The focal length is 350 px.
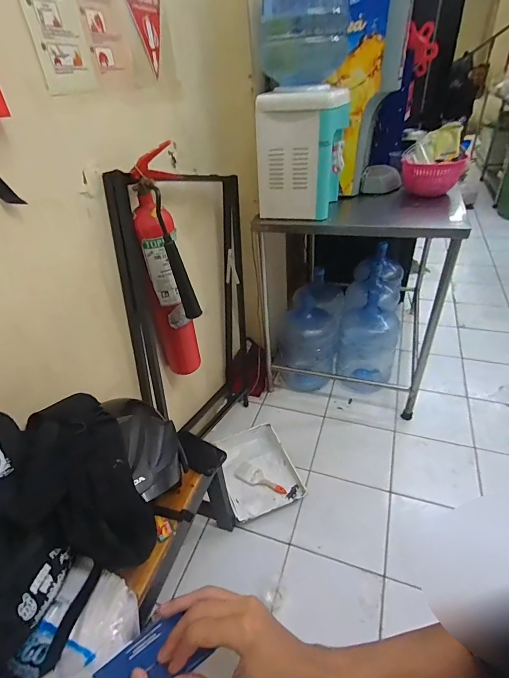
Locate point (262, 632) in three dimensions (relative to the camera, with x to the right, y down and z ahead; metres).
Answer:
(0.008, 0.261, 0.294)

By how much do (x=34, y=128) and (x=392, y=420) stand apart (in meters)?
1.662

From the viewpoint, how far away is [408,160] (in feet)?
4.751

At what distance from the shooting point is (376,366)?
70.14 inches

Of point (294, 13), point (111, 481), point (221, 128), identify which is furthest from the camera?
point (221, 128)

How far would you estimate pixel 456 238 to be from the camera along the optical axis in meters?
1.122

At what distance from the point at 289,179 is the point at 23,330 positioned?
37.45 inches

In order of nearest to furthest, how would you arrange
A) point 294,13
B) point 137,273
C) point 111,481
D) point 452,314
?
point 111,481, point 137,273, point 294,13, point 452,314

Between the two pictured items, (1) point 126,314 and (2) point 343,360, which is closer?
(1) point 126,314

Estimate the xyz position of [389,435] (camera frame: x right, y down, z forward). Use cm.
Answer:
(58.2, 42.0, 150.6)

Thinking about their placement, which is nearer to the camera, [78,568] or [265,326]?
[78,568]

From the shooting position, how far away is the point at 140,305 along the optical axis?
102.8 centimetres

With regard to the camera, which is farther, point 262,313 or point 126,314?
point 262,313

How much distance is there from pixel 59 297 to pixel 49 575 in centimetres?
56.1

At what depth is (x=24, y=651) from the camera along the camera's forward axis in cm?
58.4

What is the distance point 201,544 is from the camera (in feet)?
4.046

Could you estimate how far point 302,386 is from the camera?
6.099ft

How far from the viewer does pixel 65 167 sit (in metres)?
0.774

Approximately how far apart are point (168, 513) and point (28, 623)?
0.313 m

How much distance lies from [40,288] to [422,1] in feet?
6.541

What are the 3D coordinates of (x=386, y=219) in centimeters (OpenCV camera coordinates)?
(60.1, -54.2, 166.3)

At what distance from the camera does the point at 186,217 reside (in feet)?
4.807

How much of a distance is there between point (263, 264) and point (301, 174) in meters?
0.387
